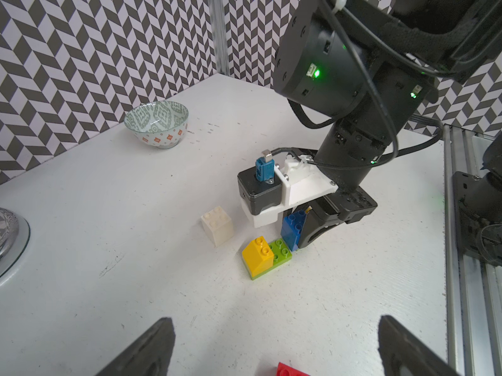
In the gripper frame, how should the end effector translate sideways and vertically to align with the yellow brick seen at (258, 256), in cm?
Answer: 0.5 cm left, 8.9 cm down
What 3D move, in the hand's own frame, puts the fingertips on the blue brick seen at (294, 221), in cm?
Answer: 4.1 cm right, 5.9 cm down, 17.1 cm forward
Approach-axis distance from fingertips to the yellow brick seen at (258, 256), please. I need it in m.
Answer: about 0.141 m
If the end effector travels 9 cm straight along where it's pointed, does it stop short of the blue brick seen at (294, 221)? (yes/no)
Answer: yes
